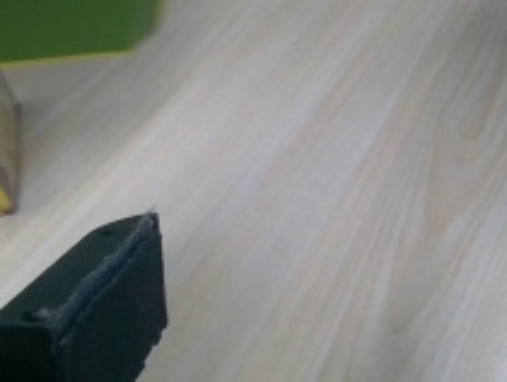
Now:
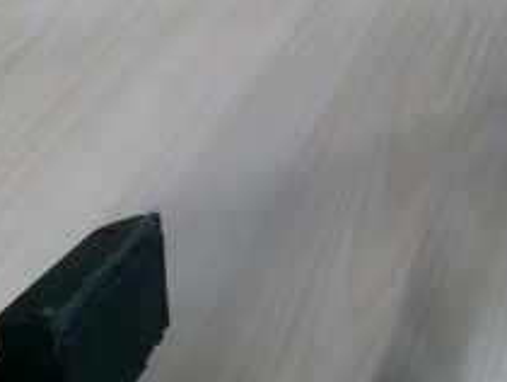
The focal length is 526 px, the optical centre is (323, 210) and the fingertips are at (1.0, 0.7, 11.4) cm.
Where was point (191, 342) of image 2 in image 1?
[247, 344]
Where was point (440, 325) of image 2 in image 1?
[470, 343]
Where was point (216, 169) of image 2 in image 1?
[274, 193]
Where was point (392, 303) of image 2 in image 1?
[427, 322]
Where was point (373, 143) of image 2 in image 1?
[413, 177]
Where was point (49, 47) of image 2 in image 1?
[128, 77]
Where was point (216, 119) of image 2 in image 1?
[274, 149]
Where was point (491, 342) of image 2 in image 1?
out of view
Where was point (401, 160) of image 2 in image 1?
[439, 194]
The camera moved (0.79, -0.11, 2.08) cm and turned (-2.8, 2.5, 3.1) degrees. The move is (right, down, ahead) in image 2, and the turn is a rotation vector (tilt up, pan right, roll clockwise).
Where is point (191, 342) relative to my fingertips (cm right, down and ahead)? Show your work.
Match in image 1: (247, 344)
Lens distortion: small
Corrected for the turn = (247, 344) rotated by (2.8, -2.5, -3.1) degrees = (231, 322)
Parallax in x = 231 - 191 = 40 px
Pixels from centre = 231 - 323 = -92 px
Depth = (focal length * move right - pixels from centre * move ahead) / parallax = (526 * 0.79 - (-92) * 2.08) / 40 = (415.54 - (-191.36)) / 40 = 606.9 / 40 = 15.2 cm
Right of the camera = (x - centre x) * depth / focal length = (191 - 323) * 15.2 / 526 = -3.8 cm
Down from the camera = (y - centre y) * depth / focal length = (342 - 210) * 15.2 / 526 = 3.8 cm
Offset = (right, down, depth) - fingertips = (-3.8, 3.8, 15.2) - (1.0, 0.7, 11.4) = (-4.8, 3.1, 3.8) cm
Between the fingers? no
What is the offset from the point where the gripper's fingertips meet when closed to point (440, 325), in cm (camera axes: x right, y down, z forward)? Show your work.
Match in image 1: (470, 343)
Lens distortion: small
Corrected for the turn = (470, 343) rotated by (2.8, -2.5, -3.1) degrees = (450, 307)
Parallax in y = 307 - 325 = -18 px
Pixels from centre = 307 - 210 = 97 px
Depth = (focal length * move down - pixels from centre * move ahead) / parallax = (526 * (-0.11) - 97 * 2.08) / (-18) = (-57.86 - 201.76) / (-18) = -259.62 / (-18) = 14.4 cm
Right of the camera = (x - centre x) * depth / focal length = (440 - 323) * 14.4 / 526 = 3.2 cm
Down from the camera = (y - centre y) * depth / focal length = (325 - 210) * 14.4 / 526 = 3.1 cm
Offset = (right, down, depth) - fingertips = (3.2, 3.1, 14.4) - (1.0, 0.7, 11.4) = (2.2, 2.4, 3.0) cm
Between the fingers? no
